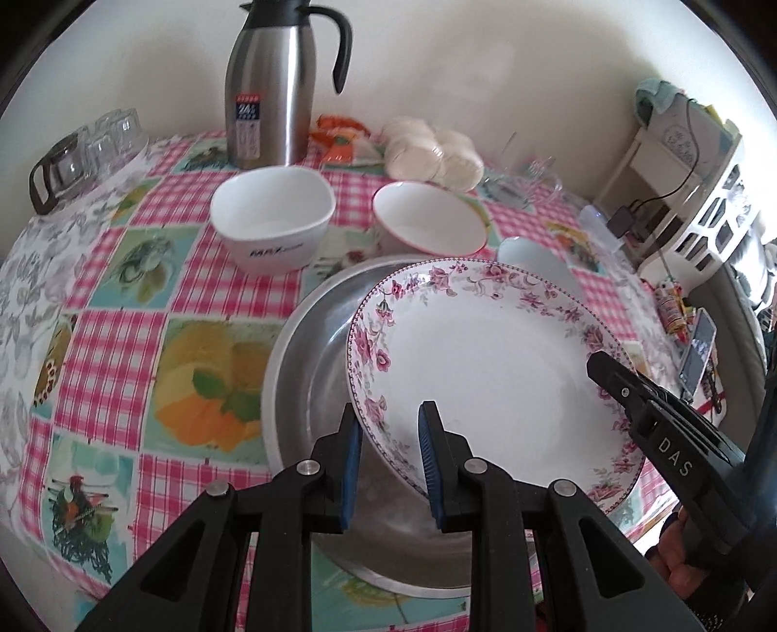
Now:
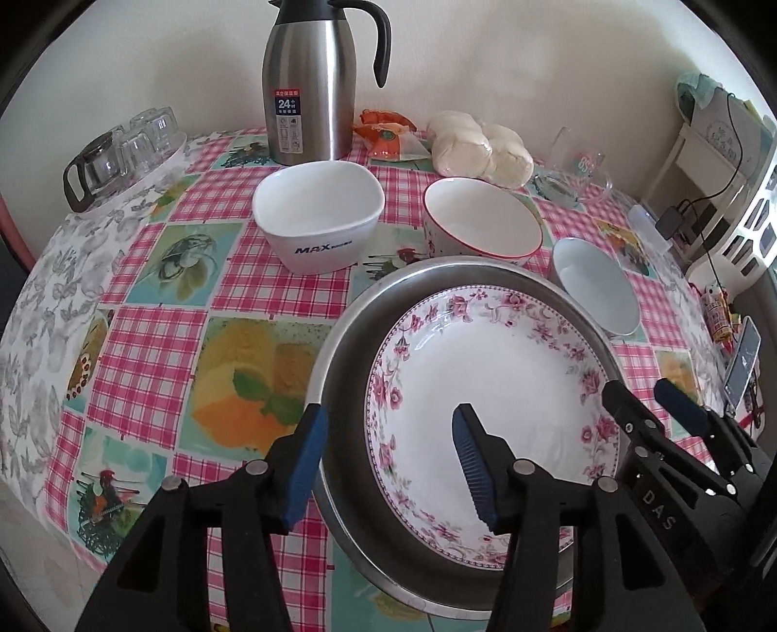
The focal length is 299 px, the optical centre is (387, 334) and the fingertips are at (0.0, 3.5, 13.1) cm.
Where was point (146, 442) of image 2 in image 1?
[112, 445]
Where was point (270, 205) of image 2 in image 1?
[227, 209]
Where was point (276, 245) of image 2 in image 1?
[231, 248]
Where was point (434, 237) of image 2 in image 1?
[382, 239]
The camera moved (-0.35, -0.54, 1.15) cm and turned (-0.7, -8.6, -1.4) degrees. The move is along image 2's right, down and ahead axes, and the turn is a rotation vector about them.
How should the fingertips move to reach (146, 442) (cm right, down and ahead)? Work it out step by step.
Same point in image 1: (112, 445)
Lens distortion: too large to triangulate
Depth by eye: about 16.4 cm
Right of the camera: about -18.7 cm
Down from the camera: about 8.4 cm
Offset = (right, down, depth) - fingertips = (-18.7, 8.4, 16.4) - (0.0, 3.5, 13.1) = (-18.7, 4.9, 3.3) cm
Between the fingers? no
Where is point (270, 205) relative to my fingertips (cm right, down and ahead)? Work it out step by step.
Same point in image 1: (227, 209)
Lens distortion: too large to triangulate
Depth by eye: about 23.7 cm
Right of the camera: about -10.5 cm
Down from the camera: about -11.6 cm
Offset = (right, down, depth) - fingertips = (-10.5, -11.6, 23.7) - (0.0, 3.5, 13.1) = (-10.5, -15.1, 10.6) cm
Between the fingers? no
